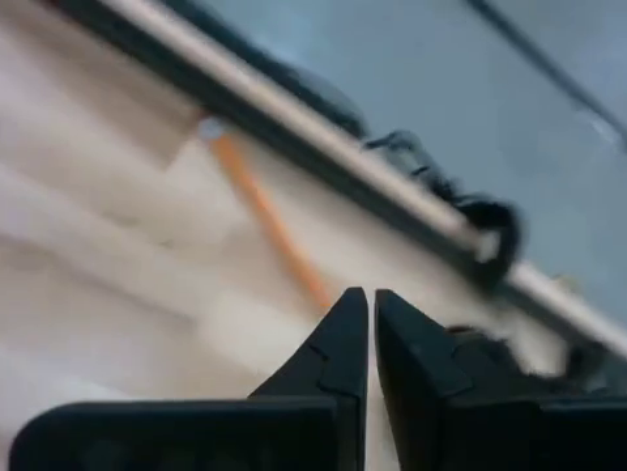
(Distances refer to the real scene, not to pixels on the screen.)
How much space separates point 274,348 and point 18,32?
0.25 meters

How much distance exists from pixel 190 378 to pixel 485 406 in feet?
0.88

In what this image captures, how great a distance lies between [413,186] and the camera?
347mm

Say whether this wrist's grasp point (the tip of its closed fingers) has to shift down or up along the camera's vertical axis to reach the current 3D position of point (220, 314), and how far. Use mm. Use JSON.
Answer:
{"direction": "down", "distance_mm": 36}

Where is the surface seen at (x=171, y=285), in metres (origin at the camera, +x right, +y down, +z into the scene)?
(-0.092, 0.033, 0.285)

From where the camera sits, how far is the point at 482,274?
13.52 inches

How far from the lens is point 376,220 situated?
33.5 cm

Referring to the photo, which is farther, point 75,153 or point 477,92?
point 477,92

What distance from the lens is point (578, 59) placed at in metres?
1.59

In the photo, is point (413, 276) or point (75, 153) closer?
point (75, 153)

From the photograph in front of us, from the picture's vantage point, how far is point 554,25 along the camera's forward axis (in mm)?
1555

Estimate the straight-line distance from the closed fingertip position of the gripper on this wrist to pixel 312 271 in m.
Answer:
0.21

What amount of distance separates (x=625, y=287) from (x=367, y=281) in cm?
178.0

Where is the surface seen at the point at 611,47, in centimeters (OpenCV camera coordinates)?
(122.5, -77.0, 165.2)

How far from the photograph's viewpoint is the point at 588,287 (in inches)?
61.48

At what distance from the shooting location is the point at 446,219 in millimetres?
348

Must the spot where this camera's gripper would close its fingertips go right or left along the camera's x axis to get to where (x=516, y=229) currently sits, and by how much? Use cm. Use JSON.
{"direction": "right", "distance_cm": 15.0}

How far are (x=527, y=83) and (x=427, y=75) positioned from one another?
0.43 metres

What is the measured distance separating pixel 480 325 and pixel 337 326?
0.32 metres

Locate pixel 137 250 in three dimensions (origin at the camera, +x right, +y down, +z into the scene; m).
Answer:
(-0.112, 0.010, 0.278)

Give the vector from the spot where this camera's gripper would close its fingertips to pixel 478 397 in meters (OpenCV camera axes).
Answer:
(0.005, 0.004, -0.053)

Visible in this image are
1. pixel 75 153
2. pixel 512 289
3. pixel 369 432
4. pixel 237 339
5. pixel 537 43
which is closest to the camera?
pixel 75 153

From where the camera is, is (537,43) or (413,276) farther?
(537,43)

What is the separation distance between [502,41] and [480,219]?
4.635ft

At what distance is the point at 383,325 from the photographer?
3.59 inches

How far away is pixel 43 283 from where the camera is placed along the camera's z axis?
0.26 meters

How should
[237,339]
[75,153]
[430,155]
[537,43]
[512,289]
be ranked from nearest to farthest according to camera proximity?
[75,153] < [237,339] < [512,289] < [430,155] < [537,43]
